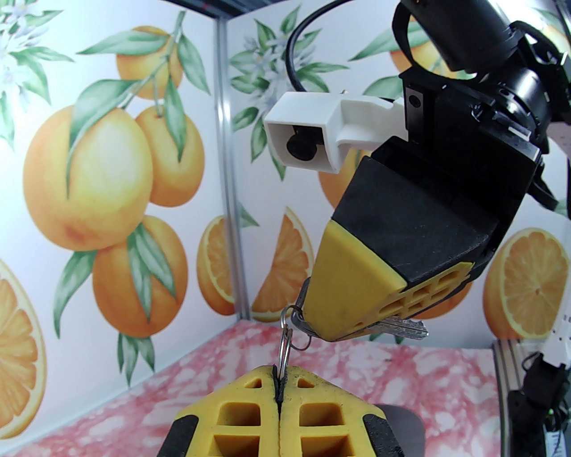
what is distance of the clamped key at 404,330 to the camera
10.2 centimetres

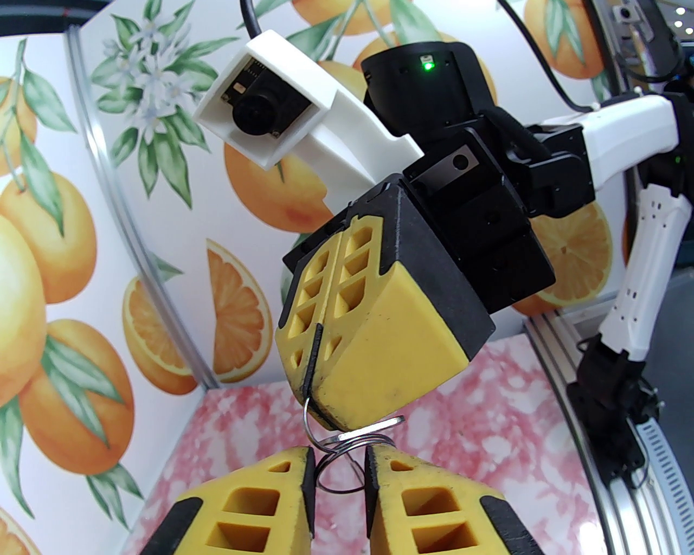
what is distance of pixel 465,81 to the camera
18.4 centimetres

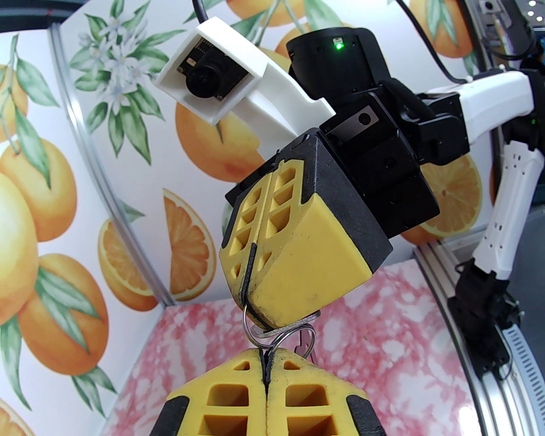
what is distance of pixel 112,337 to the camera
58.7 centimetres

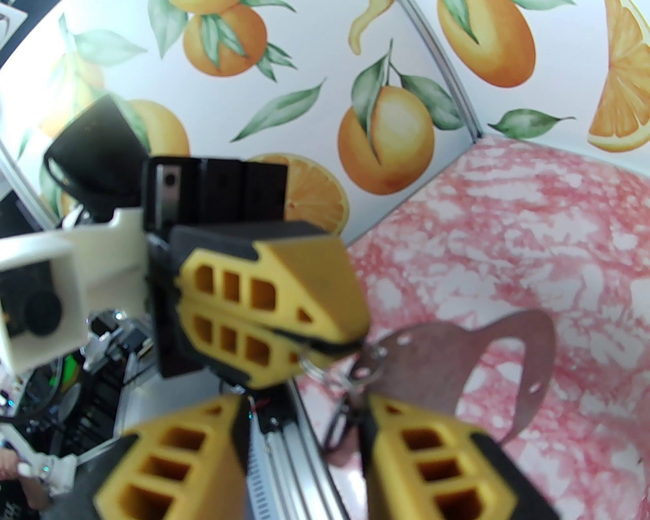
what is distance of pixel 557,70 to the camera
42.3 centimetres

